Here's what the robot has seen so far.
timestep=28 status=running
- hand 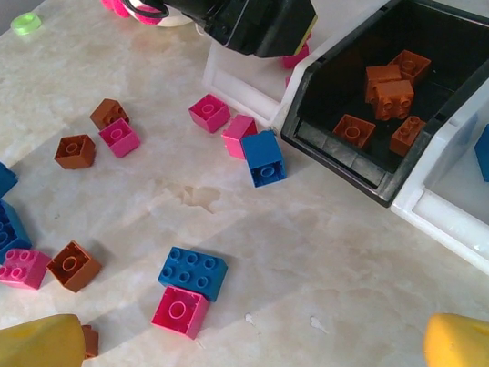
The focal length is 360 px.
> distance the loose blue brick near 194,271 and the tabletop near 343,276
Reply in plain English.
It comes to 12.0 cm.
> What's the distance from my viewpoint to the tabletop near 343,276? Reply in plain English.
About 28.4 cm.
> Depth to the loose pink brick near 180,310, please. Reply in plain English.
Approximately 27.5 cm.
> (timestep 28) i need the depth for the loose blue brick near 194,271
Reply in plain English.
Roughly 29.0 cm from the viewpoint.
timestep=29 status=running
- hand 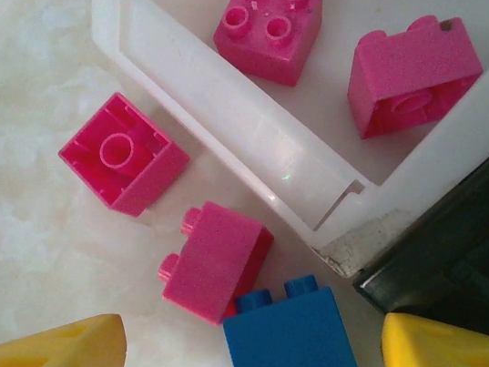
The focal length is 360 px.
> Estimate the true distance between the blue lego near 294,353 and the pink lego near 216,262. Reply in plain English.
Roughly 3.2 cm.
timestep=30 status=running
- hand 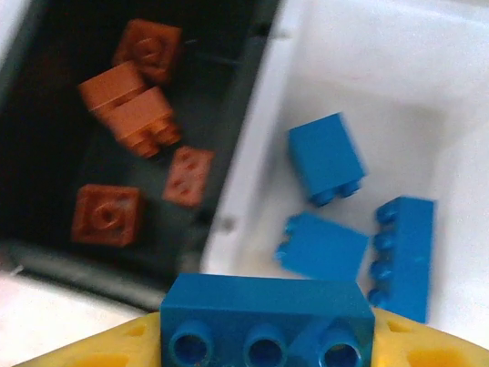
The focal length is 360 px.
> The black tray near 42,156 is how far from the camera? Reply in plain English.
About 19.7 cm from the camera.
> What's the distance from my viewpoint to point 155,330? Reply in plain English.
Somewhere near 8.0 cm.
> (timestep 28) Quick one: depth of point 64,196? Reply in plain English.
Its depth is about 38.8 cm.
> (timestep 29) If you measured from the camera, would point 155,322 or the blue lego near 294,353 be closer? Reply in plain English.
It looks like the blue lego near 294,353 is nearer.
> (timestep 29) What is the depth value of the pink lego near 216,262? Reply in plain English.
10.3 cm, roughly.
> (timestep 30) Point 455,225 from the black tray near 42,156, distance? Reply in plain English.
Best guess: 22.5 cm.
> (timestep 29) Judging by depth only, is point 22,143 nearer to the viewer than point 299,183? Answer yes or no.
No
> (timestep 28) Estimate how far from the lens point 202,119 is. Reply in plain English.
Estimated at 38.2 cm.
